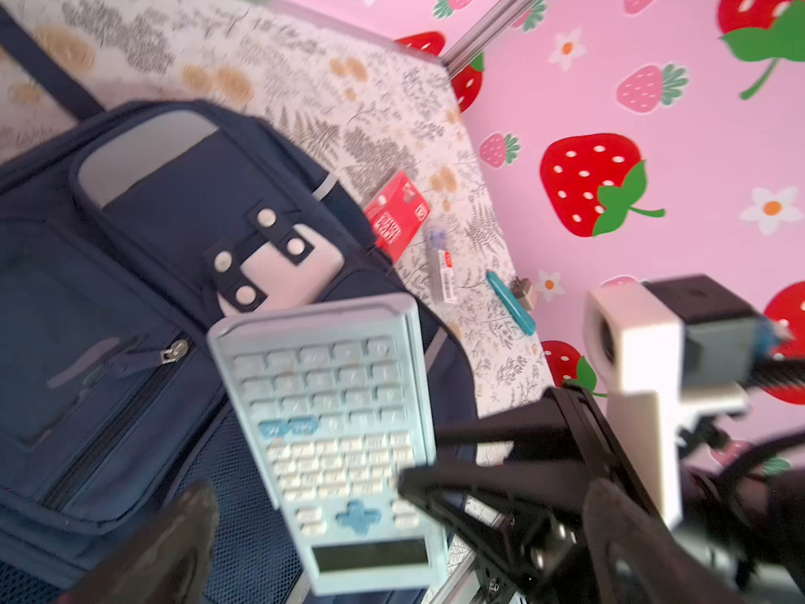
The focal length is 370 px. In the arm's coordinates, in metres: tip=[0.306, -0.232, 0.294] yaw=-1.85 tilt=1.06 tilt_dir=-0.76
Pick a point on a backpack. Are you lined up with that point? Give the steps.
Backpack: at (61, 278)
Spot straight below the gripper: (166, 477)
Offset right in the picture ≈ -0.094 m
Offset up in the picture ≈ 0.108 m
Picture right, in the arm's axes = (cos(yaw), sin(yaw)) = (cos(-1.85), sin(-1.85)) = (-0.276, -0.961)
Picture up, in the arm's axes = (-sin(yaw), cos(yaw)) = (0.961, -0.276)
Move = offset right × picture right + offset up × picture up = -0.094 × (-0.276, -0.961) + 0.108 × (0.961, -0.276) = (0.130, 0.061) m
New position = tip + move = (0.306, -0.232) + (0.130, 0.061) = (0.436, -0.171) m
Length of the move = √(0.130² + 0.061²) = 0.144 m
Lined up (within 0.02 m)? 0.144 ≥ 0.02, so no
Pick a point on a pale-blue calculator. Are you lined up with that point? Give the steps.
Pale-blue calculator: at (323, 369)
Spot straight below the gripper: (166, 477)
Offset right in the picture ≈ 0.003 m
Offset up in the picture ≈ 0.040 m
Picture right, in the arm's axes = (cos(yaw), sin(yaw)) = (cos(-1.85), sin(-1.85)) = (-0.276, -0.961)
Picture up, in the arm's axes = (-sin(yaw), cos(yaw)) = (0.961, -0.276)
Move = offset right × picture right + offset up × picture up = 0.003 × (-0.276, -0.961) + 0.040 × (0.961, -0.276) = (0.038, -0.014) m
New position = tip + move = (0.306, -0.232) + (0.038, -0.014) = (0.344, -0.246) m
Length of the move = √(0.038² + (-0.014)²) = 0.040 m
Lined up (within 0.02 m)? 0.040 ≥ 0.02, so no
